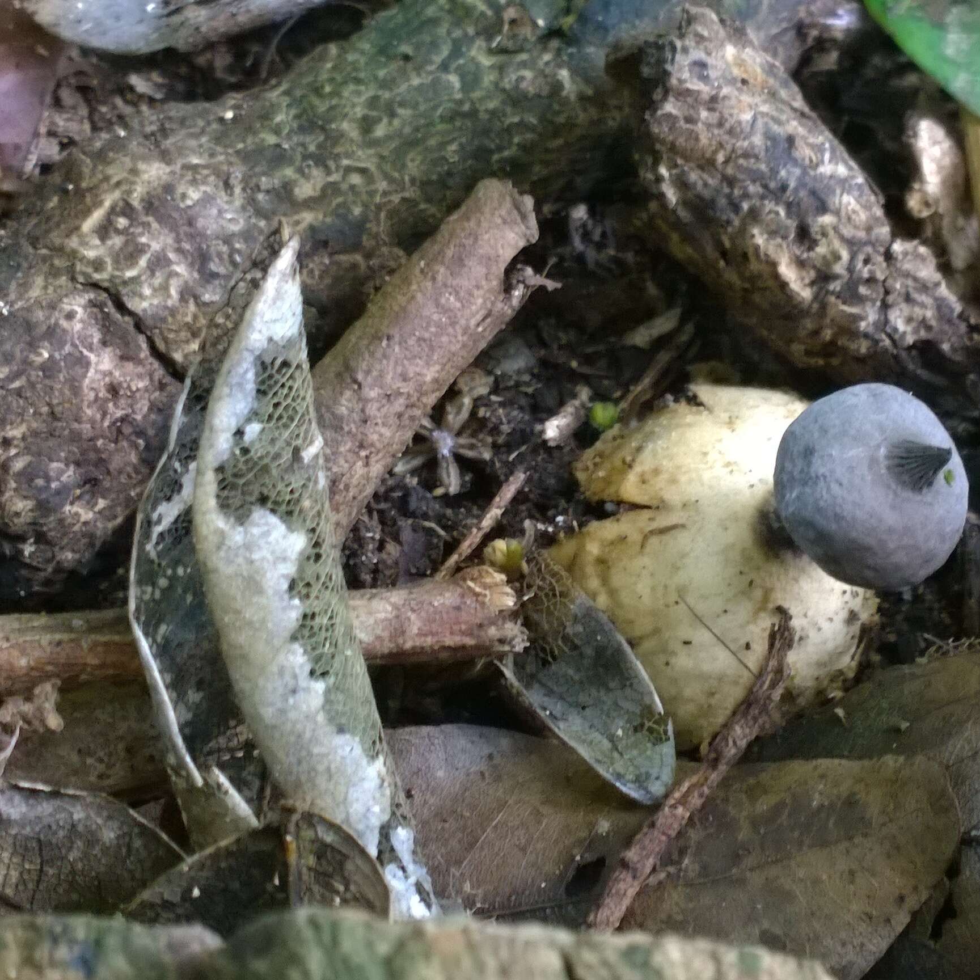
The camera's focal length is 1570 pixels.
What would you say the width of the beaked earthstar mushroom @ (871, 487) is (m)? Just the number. 0.018
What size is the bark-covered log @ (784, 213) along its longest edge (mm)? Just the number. 43
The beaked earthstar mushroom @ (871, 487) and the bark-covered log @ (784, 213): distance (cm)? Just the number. 3.3
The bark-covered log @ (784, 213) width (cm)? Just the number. 1.9
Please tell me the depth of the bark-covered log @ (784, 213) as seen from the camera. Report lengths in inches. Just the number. 6.1
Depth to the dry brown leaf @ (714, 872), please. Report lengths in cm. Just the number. 13.2
